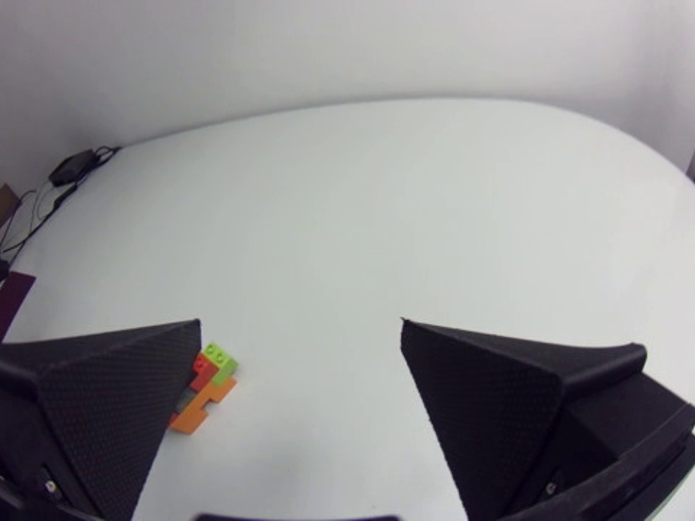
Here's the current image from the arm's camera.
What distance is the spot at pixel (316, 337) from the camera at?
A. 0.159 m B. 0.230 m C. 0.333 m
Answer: C. 0.333 m
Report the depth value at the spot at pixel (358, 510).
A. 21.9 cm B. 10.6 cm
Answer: A. 21.9 cm
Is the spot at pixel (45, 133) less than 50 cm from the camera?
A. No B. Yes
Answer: A. No
